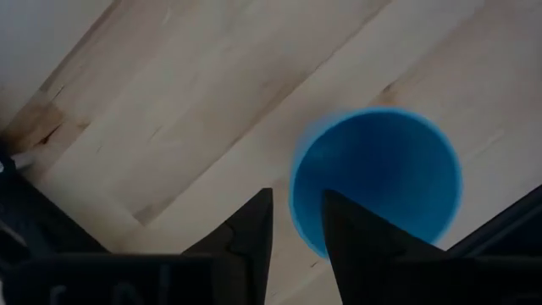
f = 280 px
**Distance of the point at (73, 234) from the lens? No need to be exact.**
24 cm, roughly.

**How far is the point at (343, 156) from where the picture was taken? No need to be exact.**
Roughly 23 cm from the viewpoint.

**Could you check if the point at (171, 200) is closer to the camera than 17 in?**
yep

